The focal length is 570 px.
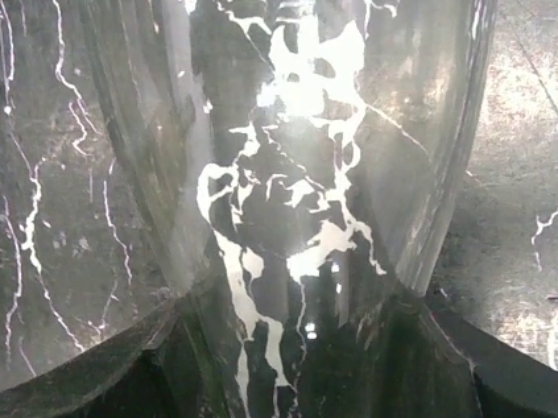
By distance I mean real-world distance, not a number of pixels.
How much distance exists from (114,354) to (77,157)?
93mm

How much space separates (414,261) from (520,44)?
0.205 ft

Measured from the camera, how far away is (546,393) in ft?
0.237

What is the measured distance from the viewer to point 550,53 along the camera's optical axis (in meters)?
0.143

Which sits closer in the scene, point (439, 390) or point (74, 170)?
point (439, 390)

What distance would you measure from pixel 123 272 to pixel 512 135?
4.60 inches

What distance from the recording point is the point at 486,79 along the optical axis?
14.8 cm

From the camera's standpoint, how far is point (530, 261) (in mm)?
147

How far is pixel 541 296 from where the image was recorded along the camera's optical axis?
5.77 inches

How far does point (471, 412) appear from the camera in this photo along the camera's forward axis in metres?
0.081

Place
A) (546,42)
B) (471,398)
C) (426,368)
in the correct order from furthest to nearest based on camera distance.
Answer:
(546,42)
(426,368)
(471,398)

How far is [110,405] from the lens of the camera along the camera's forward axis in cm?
7.8

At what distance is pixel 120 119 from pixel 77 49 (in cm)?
2.6

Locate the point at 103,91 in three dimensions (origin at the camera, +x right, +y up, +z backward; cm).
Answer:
(-5.1, 3.4, -17.1)

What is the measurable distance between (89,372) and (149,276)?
0.083 m

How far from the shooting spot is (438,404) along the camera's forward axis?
3.98 inches

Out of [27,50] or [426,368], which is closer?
[426,368]

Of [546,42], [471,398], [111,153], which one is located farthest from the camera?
[111,153]

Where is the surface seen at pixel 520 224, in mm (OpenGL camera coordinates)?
(64, -4, -147)

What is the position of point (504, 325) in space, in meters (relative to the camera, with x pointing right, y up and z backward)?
(0.061, -0.031, -0.149)

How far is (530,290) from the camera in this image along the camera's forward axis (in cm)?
14.7

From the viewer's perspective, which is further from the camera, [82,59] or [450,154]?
[82,59]
